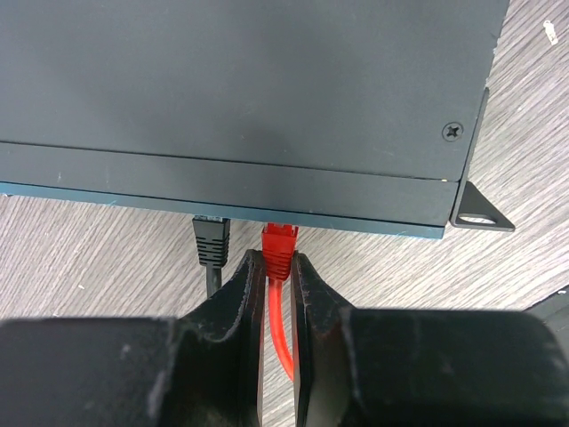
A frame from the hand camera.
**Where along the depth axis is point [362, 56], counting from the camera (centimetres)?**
Around 9.4 centimetres

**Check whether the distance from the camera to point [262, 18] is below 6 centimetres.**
No

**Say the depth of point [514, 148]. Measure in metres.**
Around 0.137 metres

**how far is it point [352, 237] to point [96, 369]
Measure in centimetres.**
Around 14.2 centimetres

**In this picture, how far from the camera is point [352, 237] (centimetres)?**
Around 16.5 centimetres

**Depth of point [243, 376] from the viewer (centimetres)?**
Around 6.6 centimetres

